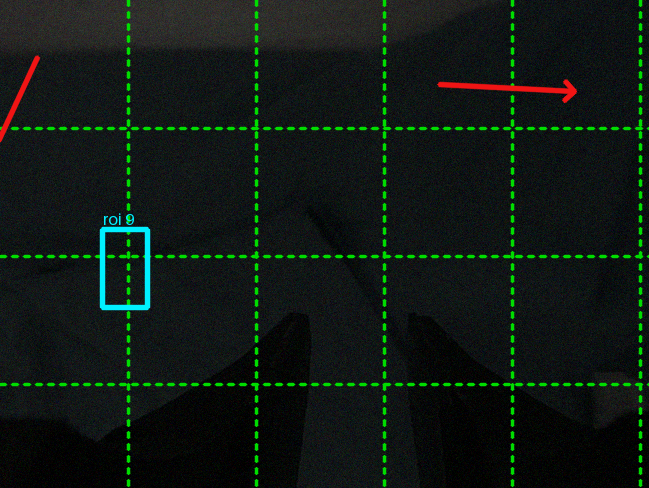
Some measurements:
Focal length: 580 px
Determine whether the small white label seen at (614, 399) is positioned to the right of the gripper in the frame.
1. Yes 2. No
1
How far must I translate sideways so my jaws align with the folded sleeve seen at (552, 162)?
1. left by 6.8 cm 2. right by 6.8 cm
2
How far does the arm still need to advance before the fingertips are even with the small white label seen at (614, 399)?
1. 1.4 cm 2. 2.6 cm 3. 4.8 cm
1
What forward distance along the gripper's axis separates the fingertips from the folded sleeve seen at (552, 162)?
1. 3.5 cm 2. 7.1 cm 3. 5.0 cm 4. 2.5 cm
2
